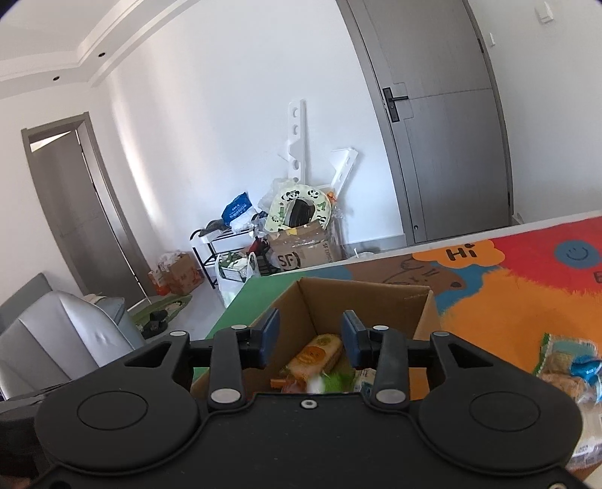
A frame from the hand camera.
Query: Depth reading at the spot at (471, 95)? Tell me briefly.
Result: The range from the camera to the spot at (471, 95) is 1.4 m.
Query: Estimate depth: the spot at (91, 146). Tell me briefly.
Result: The spot at (91, 146) lies at roughly 1.9 m from the camera.
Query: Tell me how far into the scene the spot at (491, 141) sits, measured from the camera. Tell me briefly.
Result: The depth of the spot at (491, 141) is 1.5 m.
